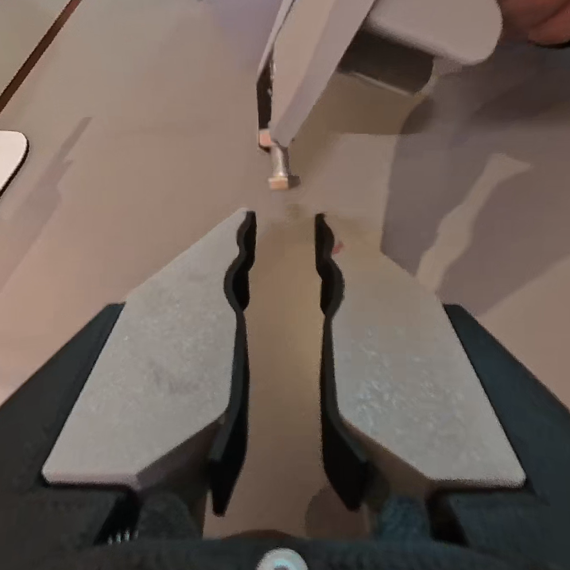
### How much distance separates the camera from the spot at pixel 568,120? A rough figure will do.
That's 0.19m.

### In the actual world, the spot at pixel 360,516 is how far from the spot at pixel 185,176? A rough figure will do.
Roughly 0.20m in a straight line.

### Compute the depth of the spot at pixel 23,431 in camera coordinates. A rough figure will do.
About 0.07m.

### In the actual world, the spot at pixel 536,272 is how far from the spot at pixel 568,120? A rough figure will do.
0.07m

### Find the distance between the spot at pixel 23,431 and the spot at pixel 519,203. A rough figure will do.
0.18m or so.

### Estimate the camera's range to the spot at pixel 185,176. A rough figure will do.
Around 0.27m.

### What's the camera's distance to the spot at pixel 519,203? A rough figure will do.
Approximately 0.18m.

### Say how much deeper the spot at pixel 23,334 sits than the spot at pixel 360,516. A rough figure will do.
0.10m.

